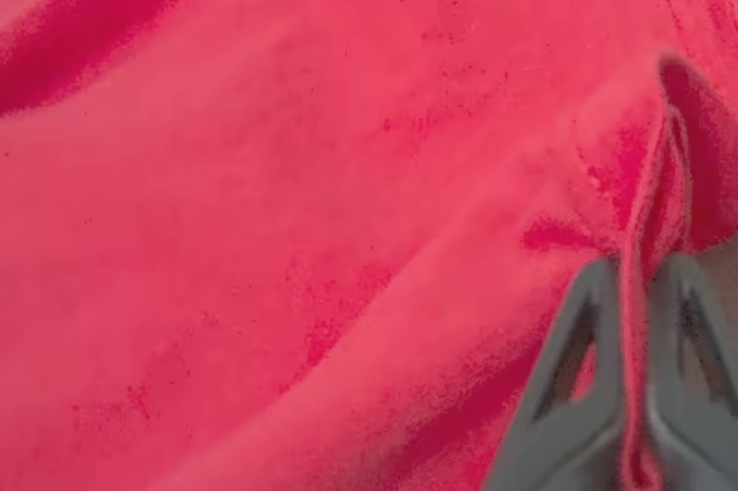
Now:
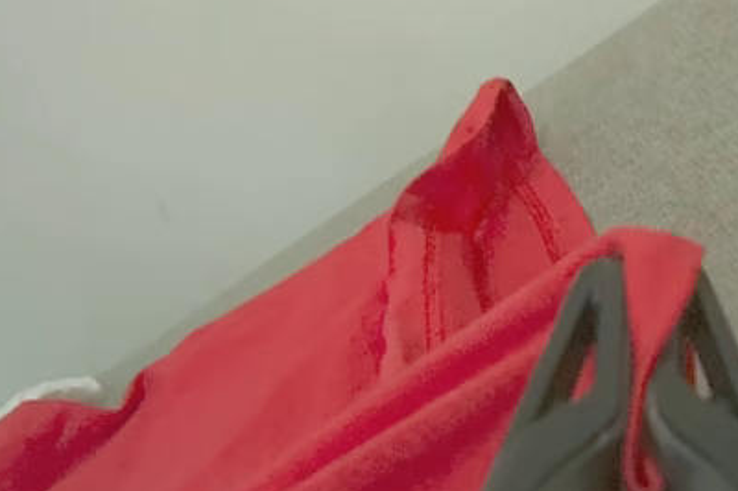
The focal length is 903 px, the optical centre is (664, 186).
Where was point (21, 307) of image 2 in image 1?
out of view
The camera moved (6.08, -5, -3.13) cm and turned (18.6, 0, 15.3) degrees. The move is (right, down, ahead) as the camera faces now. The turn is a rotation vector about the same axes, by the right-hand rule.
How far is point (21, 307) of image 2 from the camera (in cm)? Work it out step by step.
Same point in image 1: out of view, so can't triangulate
Depth ≈ 57.2 cm
